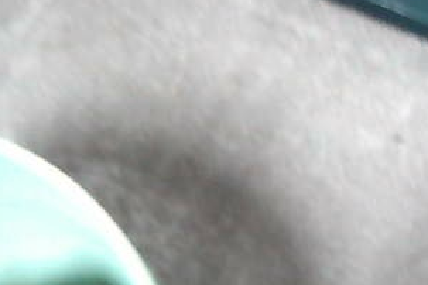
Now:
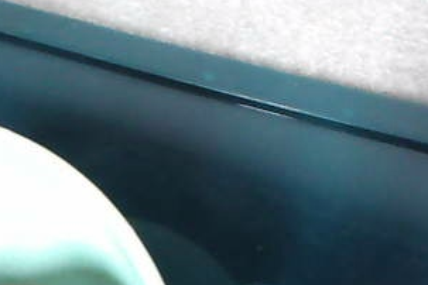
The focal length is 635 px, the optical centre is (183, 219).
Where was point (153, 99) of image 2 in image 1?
out of view
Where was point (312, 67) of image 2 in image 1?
out of view
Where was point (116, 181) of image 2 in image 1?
out of view
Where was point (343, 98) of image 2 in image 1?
out of view
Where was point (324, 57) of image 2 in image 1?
out of view
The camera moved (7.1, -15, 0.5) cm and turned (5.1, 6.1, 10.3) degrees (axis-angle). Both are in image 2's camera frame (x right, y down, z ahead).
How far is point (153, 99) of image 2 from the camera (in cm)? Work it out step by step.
Same point in image 1: out of view, so can't triangulate
Depth by eye ≈ 18.1 cm
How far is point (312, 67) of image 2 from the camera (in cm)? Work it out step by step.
Same point in image 1: out of view, so can't triangulate
Depth by eye ≈ 17.6 cm
